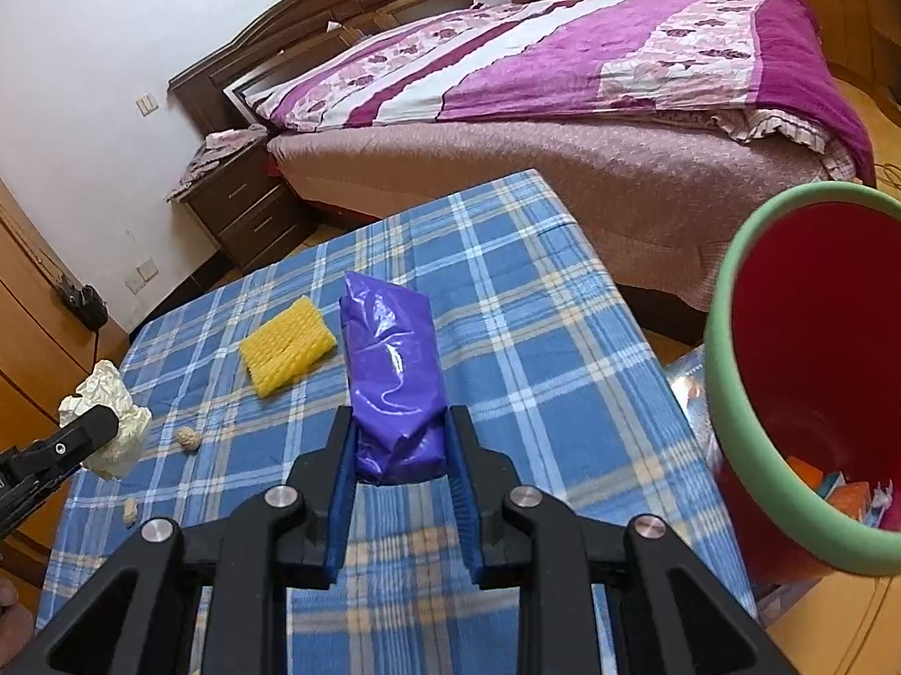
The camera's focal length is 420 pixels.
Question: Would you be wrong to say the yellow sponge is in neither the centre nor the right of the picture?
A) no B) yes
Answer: A)

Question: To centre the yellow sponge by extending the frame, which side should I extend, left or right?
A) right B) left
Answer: B)

